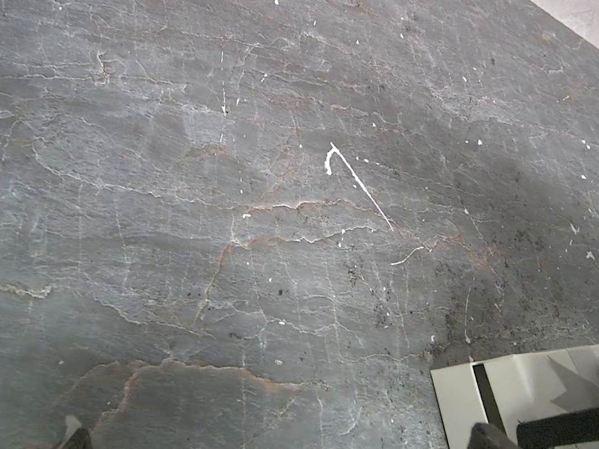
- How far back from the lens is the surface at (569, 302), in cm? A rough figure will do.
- around 30 cm
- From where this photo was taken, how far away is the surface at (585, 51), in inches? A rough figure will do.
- around 21 in
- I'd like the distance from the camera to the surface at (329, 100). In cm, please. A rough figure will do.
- around 28 cm
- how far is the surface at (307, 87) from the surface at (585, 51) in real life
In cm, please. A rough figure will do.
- around 47 cm
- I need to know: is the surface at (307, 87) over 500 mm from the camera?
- no
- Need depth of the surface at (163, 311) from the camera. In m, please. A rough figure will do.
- around 0.17 m
